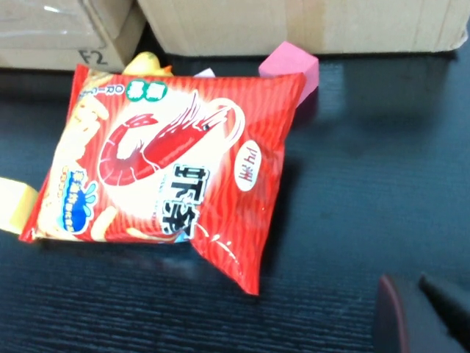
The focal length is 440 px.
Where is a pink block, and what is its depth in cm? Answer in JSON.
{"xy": [288, 59], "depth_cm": 38.2}
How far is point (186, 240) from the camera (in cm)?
35.4
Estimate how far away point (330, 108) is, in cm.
39.3
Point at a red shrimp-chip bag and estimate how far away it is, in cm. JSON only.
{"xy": [165, 159], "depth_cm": 31.1}
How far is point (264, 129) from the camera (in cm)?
31.2
